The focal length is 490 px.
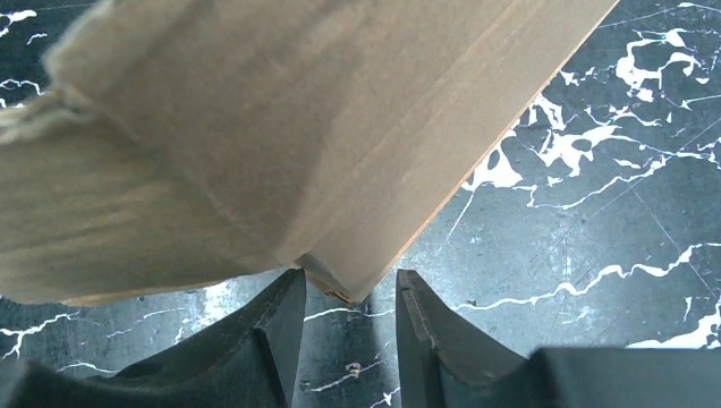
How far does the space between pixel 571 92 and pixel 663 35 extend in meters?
0.06

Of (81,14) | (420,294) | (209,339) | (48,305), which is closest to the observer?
(209,339)

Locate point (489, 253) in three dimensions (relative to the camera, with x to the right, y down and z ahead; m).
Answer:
(0.057, 0.022, 0.216)

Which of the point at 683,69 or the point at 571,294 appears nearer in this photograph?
the point at 571,294

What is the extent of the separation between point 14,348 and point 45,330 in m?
0.01

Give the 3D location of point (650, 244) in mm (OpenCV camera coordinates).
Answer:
(132, 18, 219)

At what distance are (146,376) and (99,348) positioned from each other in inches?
6.37

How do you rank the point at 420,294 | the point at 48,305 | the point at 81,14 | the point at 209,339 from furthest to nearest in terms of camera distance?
the point at 81,14
the point at 48,305
the point at 420,294
the point at 209,339

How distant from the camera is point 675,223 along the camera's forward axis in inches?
8.70

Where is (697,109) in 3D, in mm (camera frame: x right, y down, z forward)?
(162, -45, 231)

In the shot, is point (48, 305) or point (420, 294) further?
point (48, 305)

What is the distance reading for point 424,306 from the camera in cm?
10.7

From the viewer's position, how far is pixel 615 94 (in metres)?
0.23

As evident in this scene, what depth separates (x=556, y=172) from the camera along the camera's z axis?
0.733 ft

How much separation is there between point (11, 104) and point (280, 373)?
0.19 m

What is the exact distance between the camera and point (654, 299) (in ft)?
0.70

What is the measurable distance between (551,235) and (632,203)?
0.04 metres

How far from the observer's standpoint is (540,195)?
8.71 inches

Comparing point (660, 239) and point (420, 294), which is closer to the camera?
point (420, 294)

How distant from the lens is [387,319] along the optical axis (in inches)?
8.24

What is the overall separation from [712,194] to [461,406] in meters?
0.23

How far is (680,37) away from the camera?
0.24 m

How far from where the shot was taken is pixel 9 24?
0.23 metres
